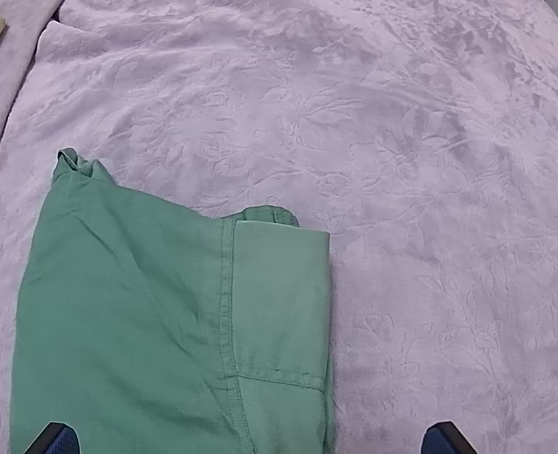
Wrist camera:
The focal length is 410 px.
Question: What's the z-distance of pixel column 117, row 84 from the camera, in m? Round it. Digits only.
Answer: 0.44

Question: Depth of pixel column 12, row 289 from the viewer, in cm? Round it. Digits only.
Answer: 35

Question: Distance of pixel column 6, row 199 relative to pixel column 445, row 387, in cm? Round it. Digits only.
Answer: 49

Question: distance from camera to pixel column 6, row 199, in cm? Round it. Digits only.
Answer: 40

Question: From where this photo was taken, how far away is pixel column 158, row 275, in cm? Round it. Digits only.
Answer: 29

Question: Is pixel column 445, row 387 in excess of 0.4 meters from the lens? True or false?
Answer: false

